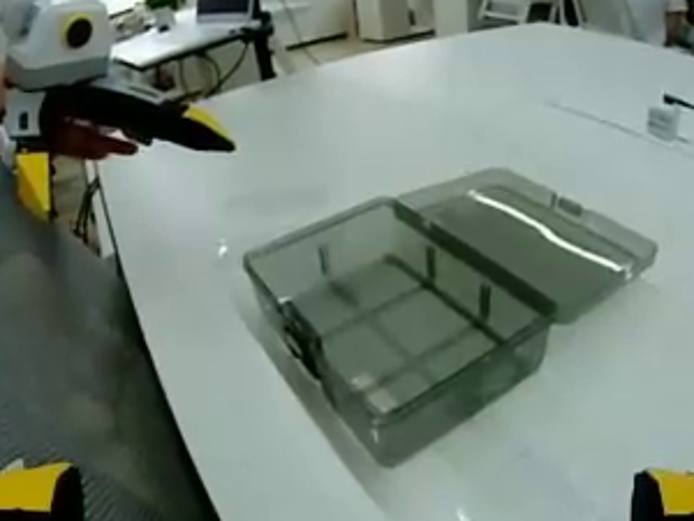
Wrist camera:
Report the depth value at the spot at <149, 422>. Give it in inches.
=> 11.1 in
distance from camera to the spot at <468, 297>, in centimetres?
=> 30.7 cm
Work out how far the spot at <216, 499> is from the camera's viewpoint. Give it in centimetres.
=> 22.3 cm
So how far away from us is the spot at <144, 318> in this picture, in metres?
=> 0.351 m
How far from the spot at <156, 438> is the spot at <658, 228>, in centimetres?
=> 41.6 cm
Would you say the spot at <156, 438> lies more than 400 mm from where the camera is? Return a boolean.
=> false
